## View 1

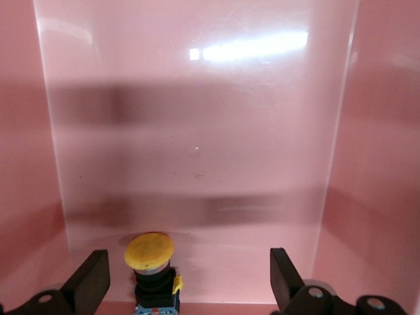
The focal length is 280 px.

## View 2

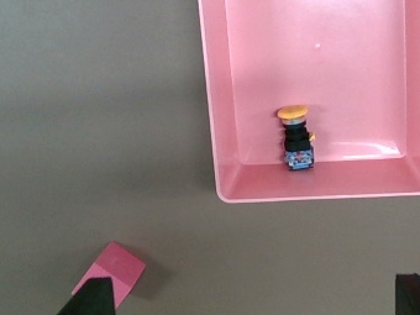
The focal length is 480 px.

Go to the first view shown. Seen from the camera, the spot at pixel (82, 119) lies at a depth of 20.6cm.
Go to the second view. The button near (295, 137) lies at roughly 58.4cm from the camera.
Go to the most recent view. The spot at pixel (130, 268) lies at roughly 69.6cm from the camera.
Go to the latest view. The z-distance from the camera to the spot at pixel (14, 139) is 69.8cm.
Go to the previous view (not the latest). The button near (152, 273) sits 21.1cm from the camera.
